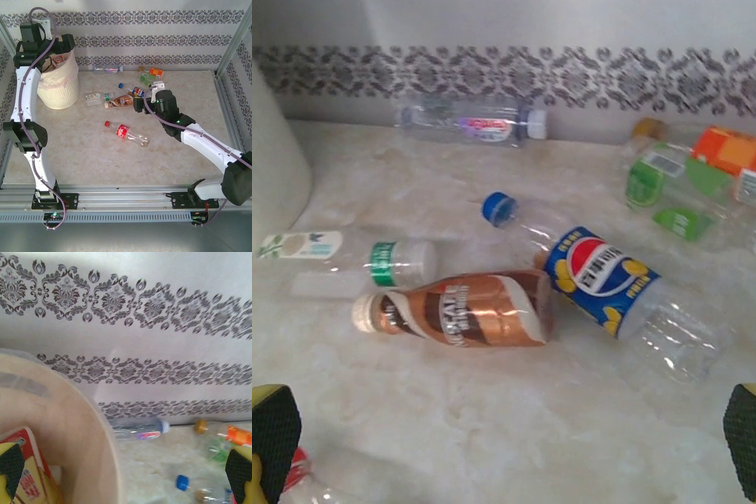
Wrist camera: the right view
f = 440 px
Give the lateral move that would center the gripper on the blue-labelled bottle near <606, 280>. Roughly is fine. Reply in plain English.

The horizontal offset in the image from the tool tip to the blue-labelled bottle near <606, 280> is 7 centimeters right.

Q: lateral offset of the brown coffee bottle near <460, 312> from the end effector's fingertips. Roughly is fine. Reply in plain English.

Lining my fingers up with the brown coffee bottle near <460, 312> takes a sideways move of 4 centimeters left.

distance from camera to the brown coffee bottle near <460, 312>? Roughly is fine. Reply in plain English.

Measured from the camera, the brown coffee bottle near <460, 312> is 32 centimeters away.

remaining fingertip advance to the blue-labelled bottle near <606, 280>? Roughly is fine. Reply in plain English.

The gripper's remaining advance to be level with the blue-labelled bottle near <606, 280> is 20 centimeters.

